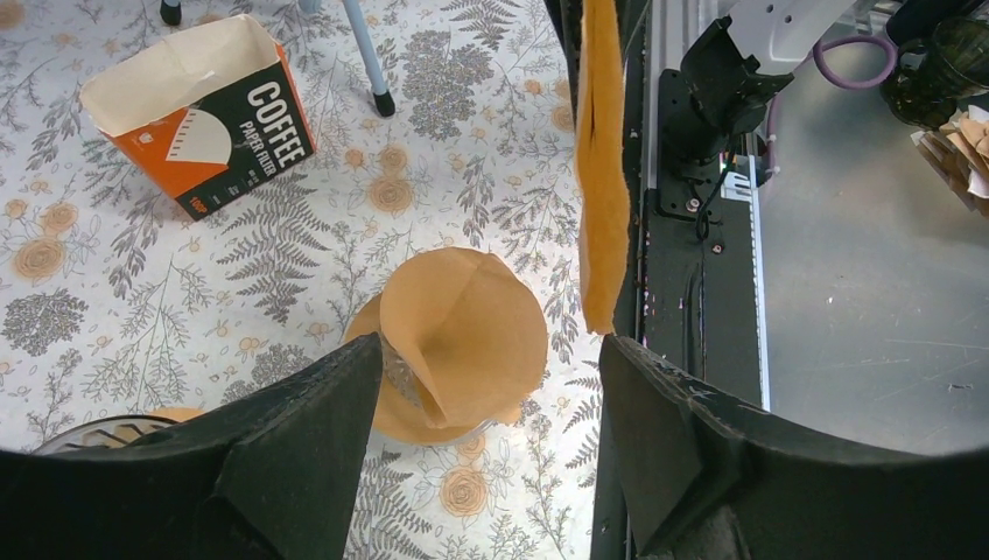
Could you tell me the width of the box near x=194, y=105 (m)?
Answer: 0.136 m
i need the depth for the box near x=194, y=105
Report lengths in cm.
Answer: 37.3 cm
